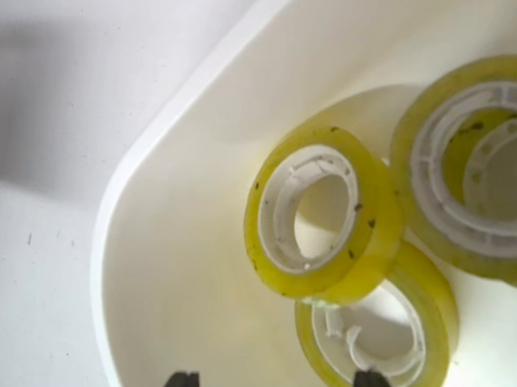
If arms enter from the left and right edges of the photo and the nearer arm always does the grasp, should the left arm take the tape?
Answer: no
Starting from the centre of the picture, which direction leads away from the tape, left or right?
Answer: left
